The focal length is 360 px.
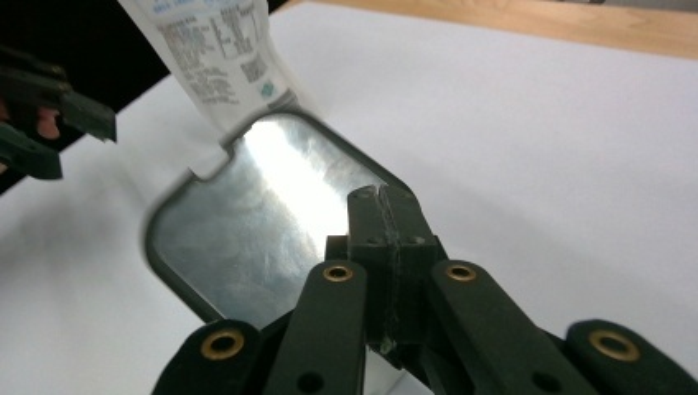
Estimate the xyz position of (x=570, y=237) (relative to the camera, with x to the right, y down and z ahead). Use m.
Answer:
(0.119, 0.022, 0.191)

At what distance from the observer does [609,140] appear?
0.720 feet

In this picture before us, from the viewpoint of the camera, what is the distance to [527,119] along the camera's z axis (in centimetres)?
24.9

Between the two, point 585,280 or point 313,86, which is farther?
point 313,86

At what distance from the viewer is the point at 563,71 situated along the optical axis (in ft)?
0.875

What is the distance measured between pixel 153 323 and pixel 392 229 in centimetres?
22.1

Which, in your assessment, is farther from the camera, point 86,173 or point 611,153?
point 86,173

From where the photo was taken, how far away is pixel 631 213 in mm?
189

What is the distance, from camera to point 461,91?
11.27 inches

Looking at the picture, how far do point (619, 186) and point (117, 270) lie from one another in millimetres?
351

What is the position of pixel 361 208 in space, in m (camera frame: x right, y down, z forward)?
(0.004, 0.003, 0.108)

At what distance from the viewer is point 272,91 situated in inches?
10.77

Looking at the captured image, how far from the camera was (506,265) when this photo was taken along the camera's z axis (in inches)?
7.57

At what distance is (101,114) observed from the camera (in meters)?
0.259

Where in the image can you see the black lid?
(249,216)

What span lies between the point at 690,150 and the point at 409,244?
21.7 centimetres

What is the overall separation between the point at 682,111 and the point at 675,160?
0.137 feet

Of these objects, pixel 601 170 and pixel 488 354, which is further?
pixel 601 170
